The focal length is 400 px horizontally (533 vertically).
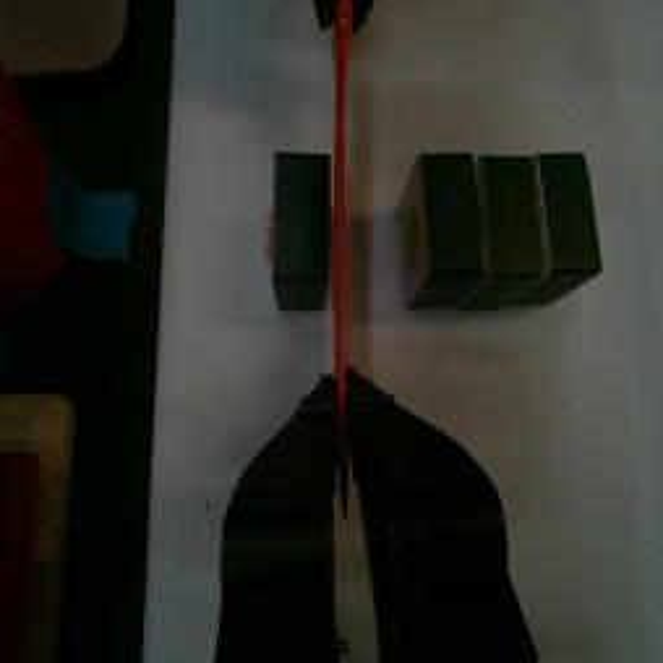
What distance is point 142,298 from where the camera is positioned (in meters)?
0.151

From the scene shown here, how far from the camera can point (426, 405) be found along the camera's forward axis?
147mm

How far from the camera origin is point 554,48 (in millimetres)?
175

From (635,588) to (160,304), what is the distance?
18.5 cm

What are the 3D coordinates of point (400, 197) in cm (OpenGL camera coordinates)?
(2.8, 4.0, -16.1)

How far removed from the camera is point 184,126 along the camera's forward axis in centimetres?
16.4

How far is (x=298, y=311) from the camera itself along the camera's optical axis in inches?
5.97

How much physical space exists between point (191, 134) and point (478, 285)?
12.0cm

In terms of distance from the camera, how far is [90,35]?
0.556 feet

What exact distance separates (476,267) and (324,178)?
0.168 feet

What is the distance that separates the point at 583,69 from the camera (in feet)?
0.568

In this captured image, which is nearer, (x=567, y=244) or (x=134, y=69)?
(x=567, y=244)

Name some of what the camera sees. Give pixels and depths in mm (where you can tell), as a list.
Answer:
- dark green sushi roll (502, 228): 122 mm
- single block (301, 233): 125 mm
- thin red knife (340, 181)

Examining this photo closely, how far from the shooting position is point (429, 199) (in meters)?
0.123

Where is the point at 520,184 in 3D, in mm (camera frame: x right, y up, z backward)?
(59, 35, -125)

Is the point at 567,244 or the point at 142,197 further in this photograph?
the point at 142,197

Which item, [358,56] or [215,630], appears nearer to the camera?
[215,630]

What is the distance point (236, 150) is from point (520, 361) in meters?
0.127
